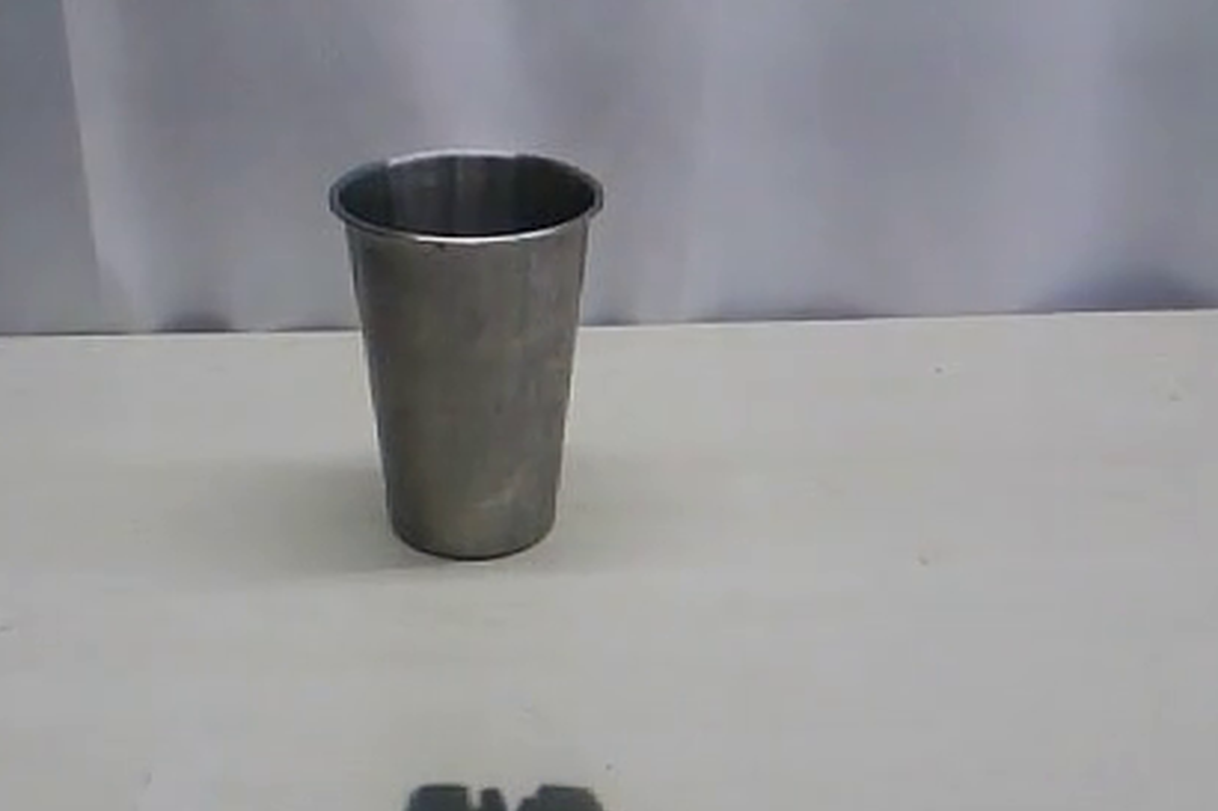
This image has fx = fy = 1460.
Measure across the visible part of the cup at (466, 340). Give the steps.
Real span ~ 14.5 cm
Edge pixels: (466, 155), (466, 559)
Span in the image = 559 - 155 = 404 px
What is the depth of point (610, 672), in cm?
46.1
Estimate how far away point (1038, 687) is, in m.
0.46
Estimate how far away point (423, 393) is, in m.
0.48
